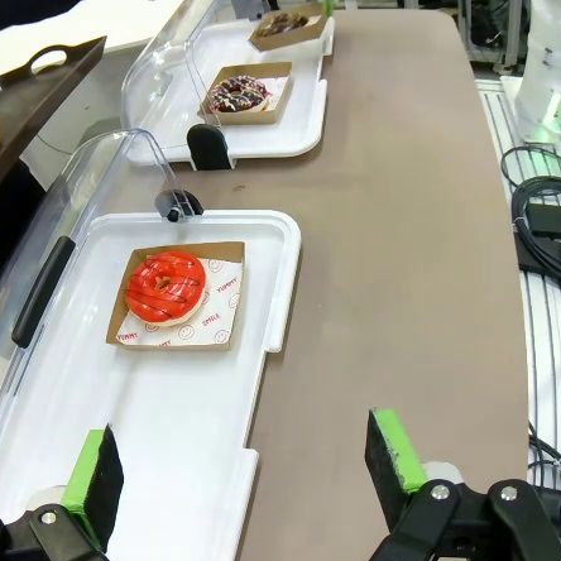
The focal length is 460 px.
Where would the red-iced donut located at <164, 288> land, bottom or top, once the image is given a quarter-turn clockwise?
top
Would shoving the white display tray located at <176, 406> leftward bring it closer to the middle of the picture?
no
